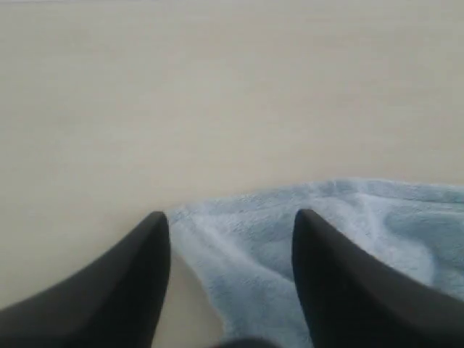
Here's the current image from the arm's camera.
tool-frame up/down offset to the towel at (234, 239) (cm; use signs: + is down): 9
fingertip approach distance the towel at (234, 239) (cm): 14
